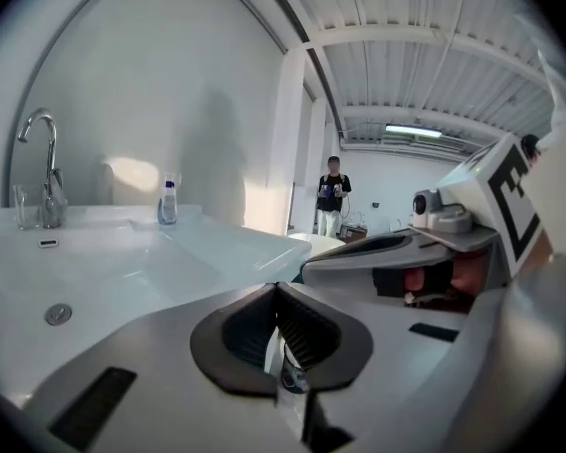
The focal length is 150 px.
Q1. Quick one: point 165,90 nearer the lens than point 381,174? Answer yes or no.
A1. yes

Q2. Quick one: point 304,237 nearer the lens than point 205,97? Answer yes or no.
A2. no

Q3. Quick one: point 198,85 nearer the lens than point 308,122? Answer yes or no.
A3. yes

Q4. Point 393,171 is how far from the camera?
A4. It's 3.1m away.

